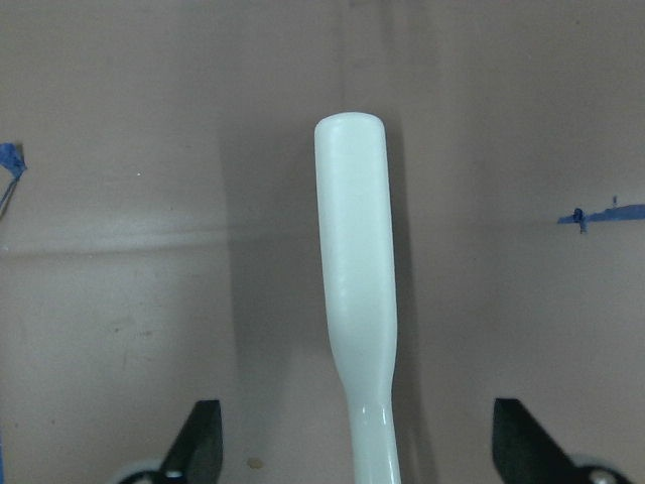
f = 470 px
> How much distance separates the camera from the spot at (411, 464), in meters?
Roughly 0.309 meters.
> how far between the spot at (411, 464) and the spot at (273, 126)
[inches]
Roughly 9.4 inches.
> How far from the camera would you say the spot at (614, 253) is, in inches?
Roughly 12.4 inches.
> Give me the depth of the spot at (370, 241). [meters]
Roughly 0.250 meters.
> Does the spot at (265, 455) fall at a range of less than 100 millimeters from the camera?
No.
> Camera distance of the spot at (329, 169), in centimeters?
Roughly 24.9 centimeters.
